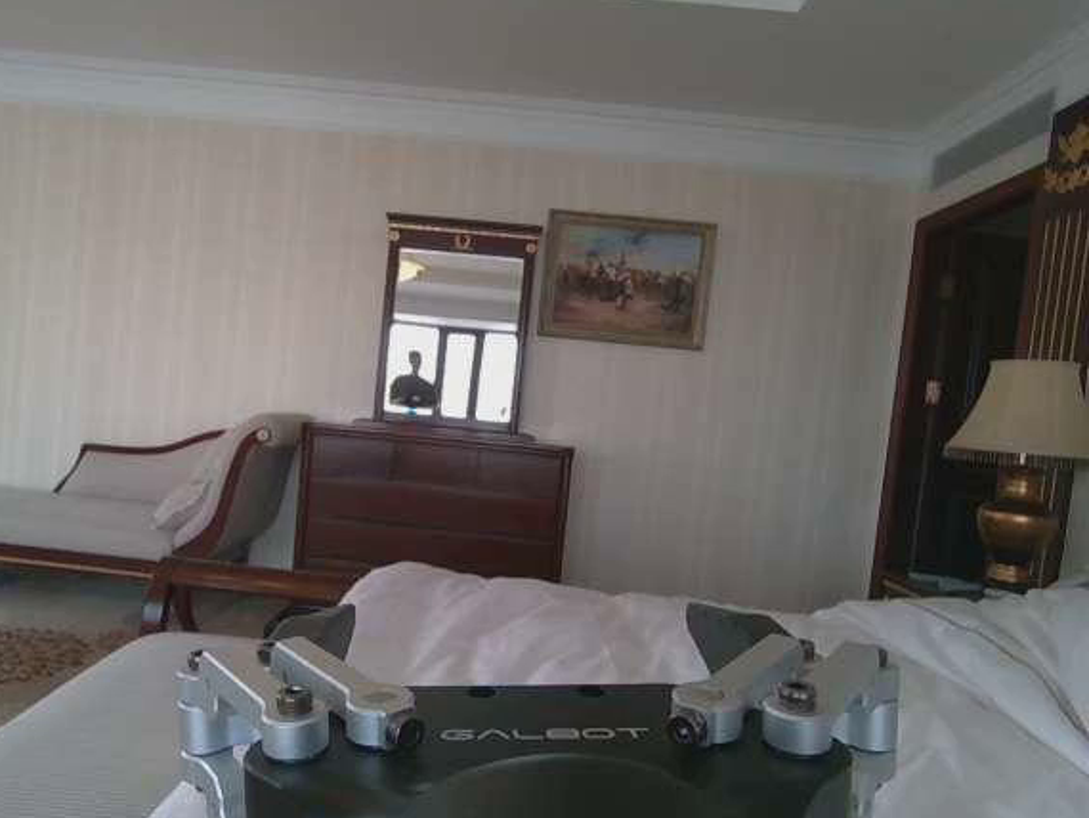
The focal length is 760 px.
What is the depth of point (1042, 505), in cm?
233.2
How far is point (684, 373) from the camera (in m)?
3.65
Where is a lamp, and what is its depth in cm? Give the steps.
Pixel: (1026, 427)
Edge pixels: (980, 535), (1055, 361)
Span in pixels = sqrt((1055 - 980)**2 + (535 - 361)**2) = 189 px
Physical span ~ 57.6 cm
Distance from the camera = focal length * physical span / span in pixels = 760 * 57.6 / 189 = 231.6 cm
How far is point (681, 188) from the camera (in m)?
3.61
